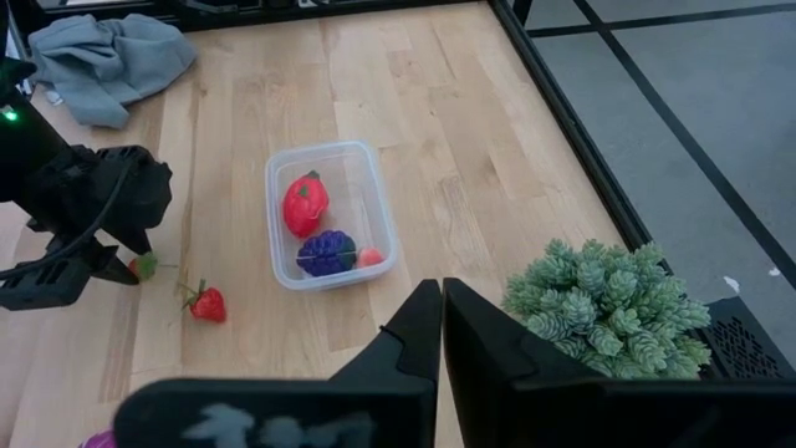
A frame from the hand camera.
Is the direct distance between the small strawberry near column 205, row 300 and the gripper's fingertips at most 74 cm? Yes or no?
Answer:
Yes.
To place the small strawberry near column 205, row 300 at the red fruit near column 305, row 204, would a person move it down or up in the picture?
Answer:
up
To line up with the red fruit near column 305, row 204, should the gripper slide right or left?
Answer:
left
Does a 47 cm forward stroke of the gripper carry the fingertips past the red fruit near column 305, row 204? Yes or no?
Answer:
Yes.
